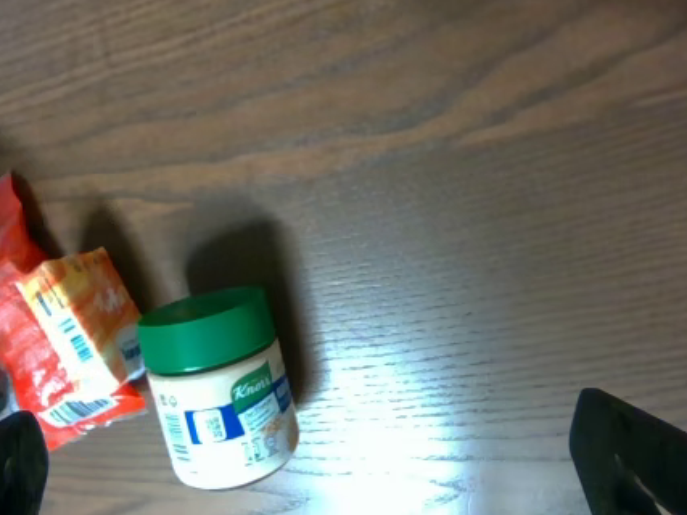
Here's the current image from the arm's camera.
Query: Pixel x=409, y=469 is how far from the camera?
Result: ~28.7 cm.
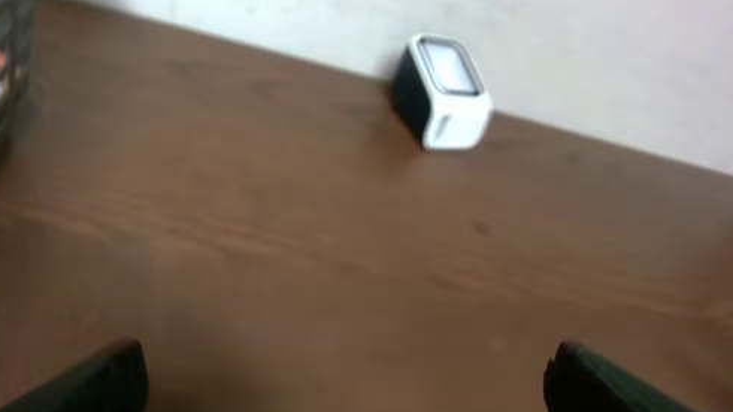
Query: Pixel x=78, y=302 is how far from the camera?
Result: ~28.2 cm.
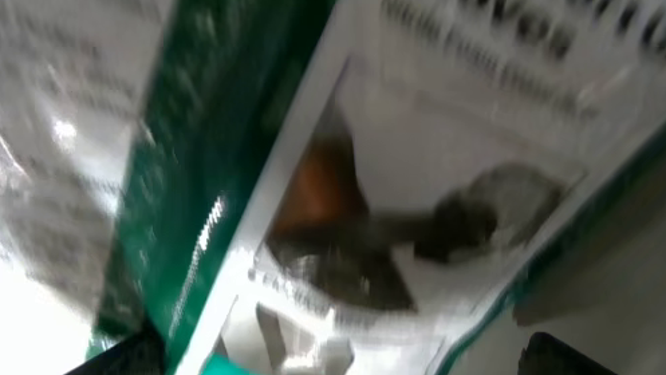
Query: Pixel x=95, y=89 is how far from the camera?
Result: ~6.7 cm.
